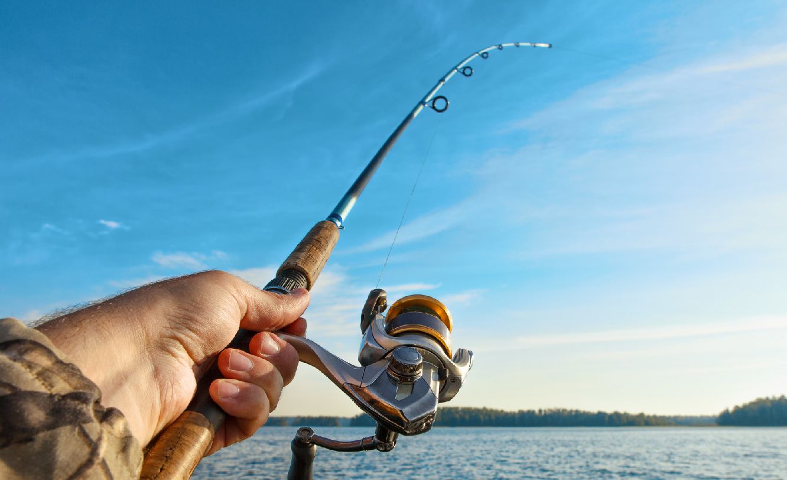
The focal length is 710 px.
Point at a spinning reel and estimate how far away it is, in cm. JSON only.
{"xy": [389, 373], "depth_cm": 48.6}
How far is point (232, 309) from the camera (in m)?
0.511
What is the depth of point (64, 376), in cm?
33.1
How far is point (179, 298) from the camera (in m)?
0.465
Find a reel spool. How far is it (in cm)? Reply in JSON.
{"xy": [421, 320], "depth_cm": 54.2}
